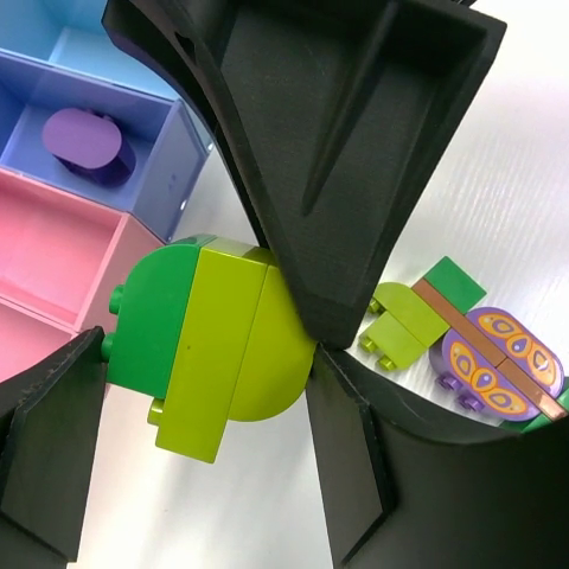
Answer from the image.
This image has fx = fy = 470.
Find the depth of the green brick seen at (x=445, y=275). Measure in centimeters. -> approximately 27.2cm
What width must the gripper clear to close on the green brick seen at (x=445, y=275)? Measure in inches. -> approximately 0.7in
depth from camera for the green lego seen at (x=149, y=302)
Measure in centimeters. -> approximately 13.1cm
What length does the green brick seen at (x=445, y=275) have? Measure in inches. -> approximately 1.3in
